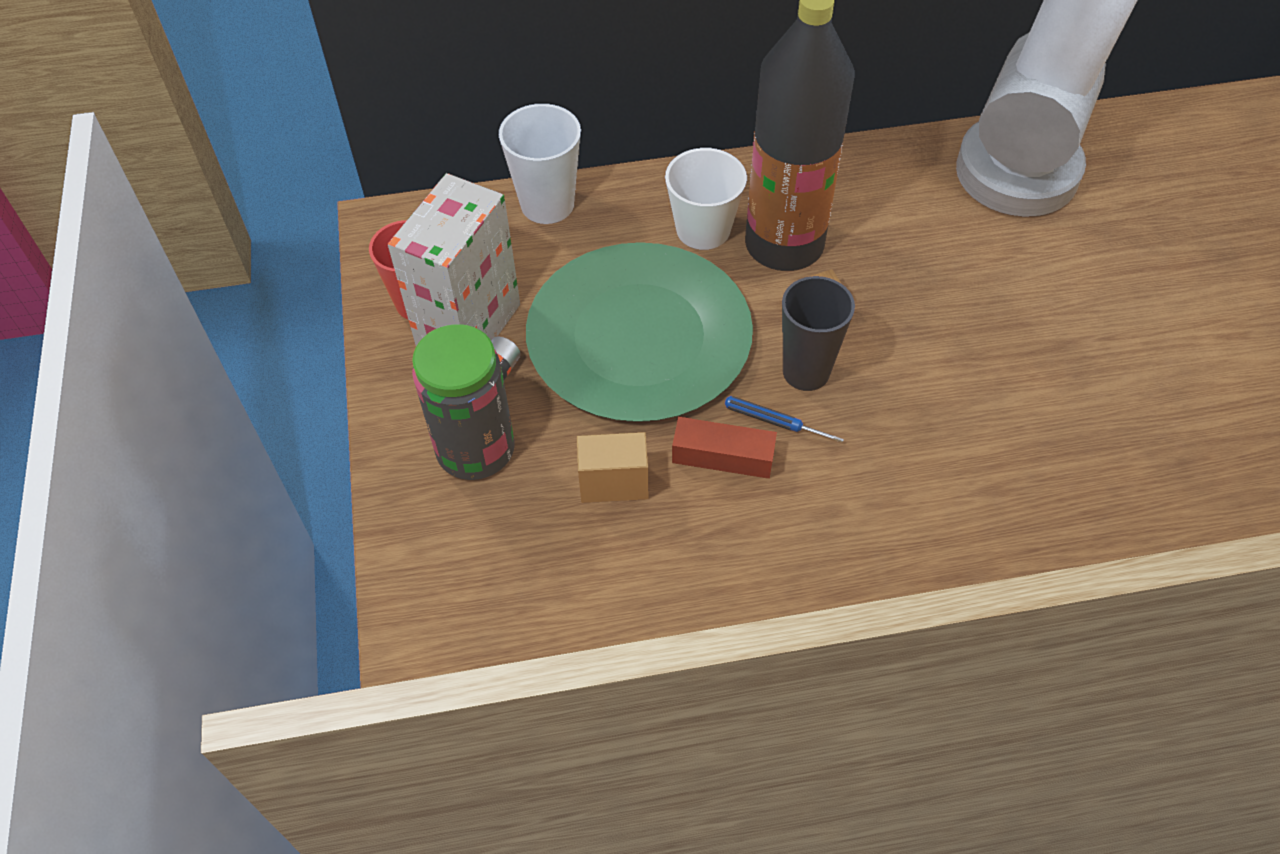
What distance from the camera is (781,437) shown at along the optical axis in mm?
1157

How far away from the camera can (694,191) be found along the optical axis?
130.4 centimetres

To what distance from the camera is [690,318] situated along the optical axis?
1.236 m

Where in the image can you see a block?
(723, 447)

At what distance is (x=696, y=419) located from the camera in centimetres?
113.2

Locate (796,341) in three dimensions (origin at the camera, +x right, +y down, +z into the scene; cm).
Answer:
(14.8, -8.1, 111.9)

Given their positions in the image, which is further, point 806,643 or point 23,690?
point 23,690

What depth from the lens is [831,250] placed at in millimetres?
1292

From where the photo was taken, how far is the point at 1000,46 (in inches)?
66.38

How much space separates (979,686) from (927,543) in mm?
367

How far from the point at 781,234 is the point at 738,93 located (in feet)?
1.702

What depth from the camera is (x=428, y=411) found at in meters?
1.049

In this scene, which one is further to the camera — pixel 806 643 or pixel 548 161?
pixel 548 161

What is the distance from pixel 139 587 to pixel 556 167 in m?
0.588

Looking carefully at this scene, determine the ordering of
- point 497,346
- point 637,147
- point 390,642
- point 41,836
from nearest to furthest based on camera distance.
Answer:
point 41,836 → point 390,642 → point 497,346 → point 637,147

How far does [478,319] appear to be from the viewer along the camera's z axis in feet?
3.845

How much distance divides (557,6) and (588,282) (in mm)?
455

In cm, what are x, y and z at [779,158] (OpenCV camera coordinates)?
(13.6, -26.1, 114.8)
